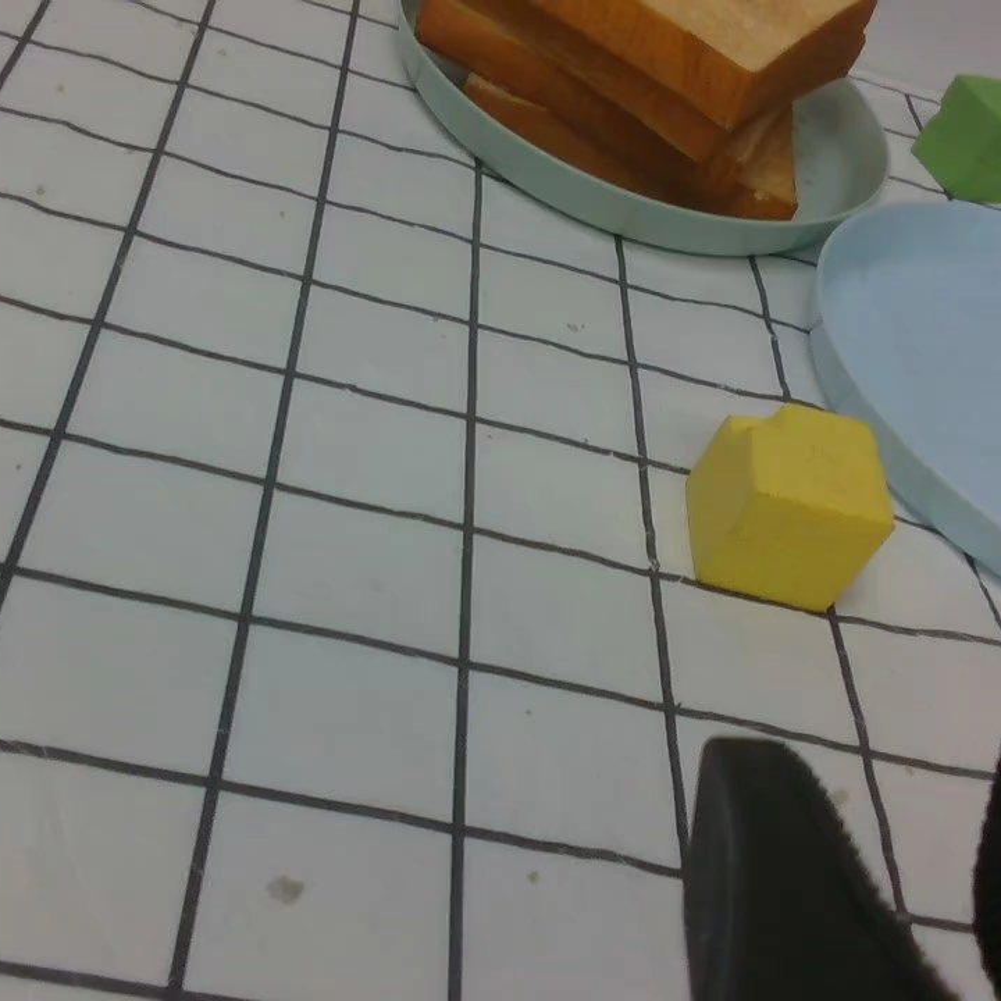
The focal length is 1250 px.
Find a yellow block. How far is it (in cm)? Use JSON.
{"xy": [787, 495], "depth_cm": 28.6}
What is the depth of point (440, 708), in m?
0.261
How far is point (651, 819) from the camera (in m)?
0.257
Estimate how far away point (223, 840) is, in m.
0.228
